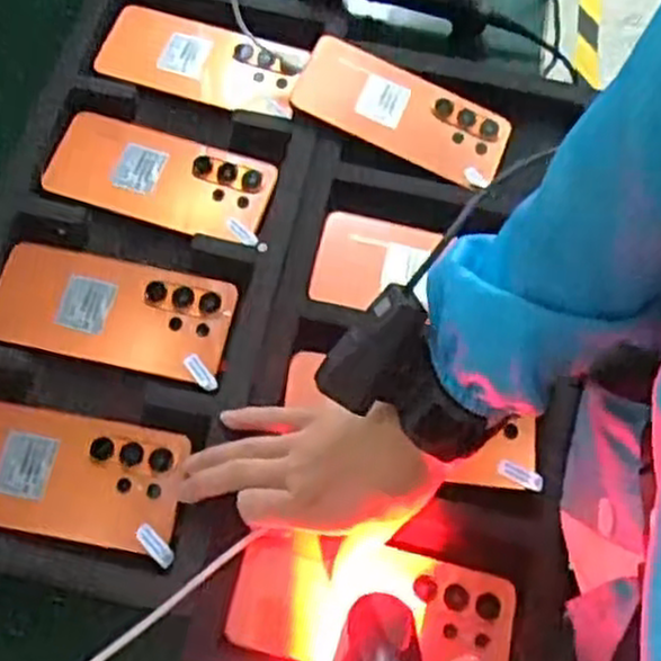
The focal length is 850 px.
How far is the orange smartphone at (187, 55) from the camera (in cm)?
70.2
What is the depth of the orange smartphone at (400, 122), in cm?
67.2
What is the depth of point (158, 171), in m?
0.646
